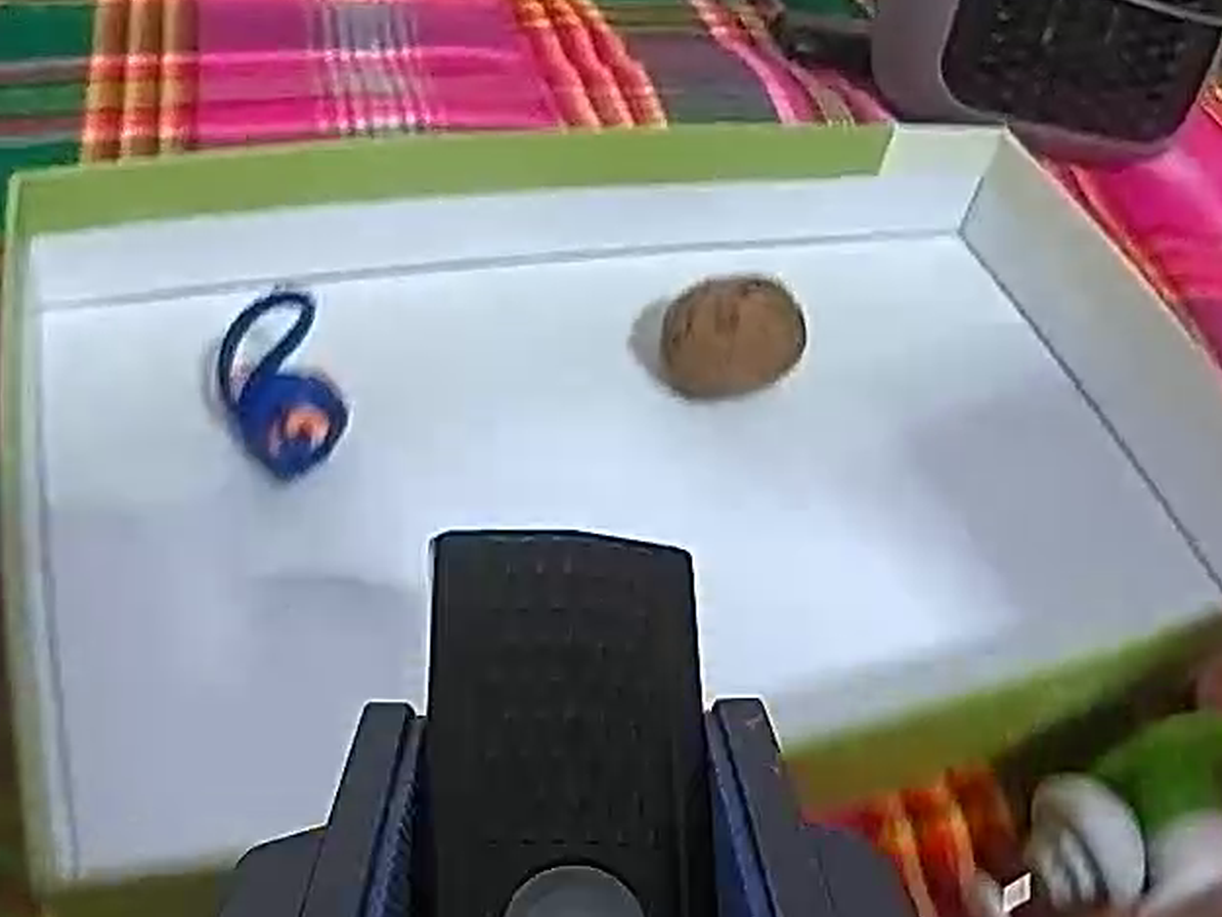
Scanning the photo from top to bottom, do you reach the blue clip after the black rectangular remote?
No
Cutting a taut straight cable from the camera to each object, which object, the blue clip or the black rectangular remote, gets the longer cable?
The blue clip
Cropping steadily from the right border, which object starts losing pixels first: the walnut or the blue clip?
The walnut
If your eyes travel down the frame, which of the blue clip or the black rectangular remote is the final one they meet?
The black rectangular remote
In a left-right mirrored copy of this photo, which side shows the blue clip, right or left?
Right
